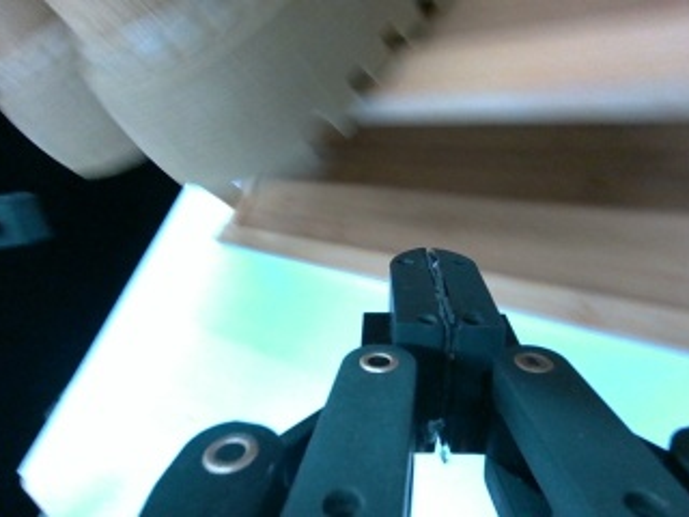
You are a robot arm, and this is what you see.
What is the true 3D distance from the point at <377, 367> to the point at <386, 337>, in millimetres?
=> roughly 15 mm
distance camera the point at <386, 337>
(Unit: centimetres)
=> roughly 8.7 cm
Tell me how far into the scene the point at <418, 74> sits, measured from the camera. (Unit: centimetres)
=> roughly 13.6 cm
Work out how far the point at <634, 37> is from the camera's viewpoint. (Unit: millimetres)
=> roughly 98 mm
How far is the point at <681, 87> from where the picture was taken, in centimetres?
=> roughly 8.8 cm
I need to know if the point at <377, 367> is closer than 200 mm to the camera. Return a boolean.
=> true
